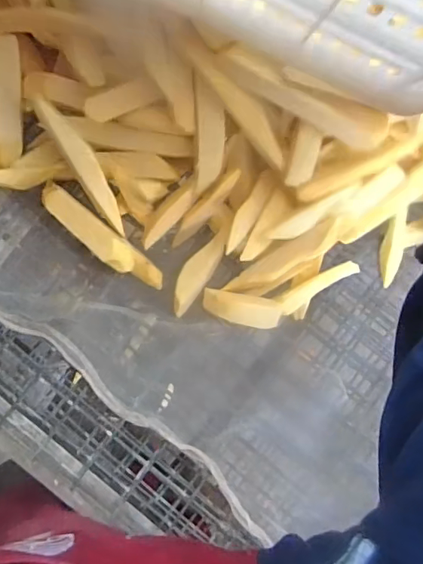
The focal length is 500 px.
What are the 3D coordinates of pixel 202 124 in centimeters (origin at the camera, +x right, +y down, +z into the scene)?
(-1.1, -16.9, 52.2)

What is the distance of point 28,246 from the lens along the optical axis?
0.60m

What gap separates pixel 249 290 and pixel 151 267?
0.12 m

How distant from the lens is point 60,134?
0.53 metres

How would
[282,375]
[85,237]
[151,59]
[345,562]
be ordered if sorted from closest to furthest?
[345,562], [151,59], [85,237], [282,375]

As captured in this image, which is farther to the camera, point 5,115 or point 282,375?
point 282,375

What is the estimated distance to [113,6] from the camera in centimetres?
46.9

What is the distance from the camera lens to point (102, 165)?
55.6 cm

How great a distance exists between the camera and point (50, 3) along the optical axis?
479 millimetres

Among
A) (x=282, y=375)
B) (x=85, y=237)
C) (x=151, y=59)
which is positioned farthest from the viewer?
(x=282, y=375)

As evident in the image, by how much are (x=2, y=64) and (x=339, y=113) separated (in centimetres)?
36.3

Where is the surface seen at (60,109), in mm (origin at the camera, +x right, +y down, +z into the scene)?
(-157, -180, 504)

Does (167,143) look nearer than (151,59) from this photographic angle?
No

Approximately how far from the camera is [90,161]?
54.2 centimetres

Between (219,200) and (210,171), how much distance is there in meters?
0.04

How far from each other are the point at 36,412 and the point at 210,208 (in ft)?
1.06

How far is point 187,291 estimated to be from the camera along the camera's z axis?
57.3cm

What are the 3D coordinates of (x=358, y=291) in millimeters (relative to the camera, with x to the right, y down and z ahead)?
(194, 10, 668)

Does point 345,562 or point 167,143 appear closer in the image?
point 345,562

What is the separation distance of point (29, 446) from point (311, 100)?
490mm

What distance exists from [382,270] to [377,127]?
178mm

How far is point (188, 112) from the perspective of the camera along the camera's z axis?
51.8 cm

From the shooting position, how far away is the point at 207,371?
2.130 feet
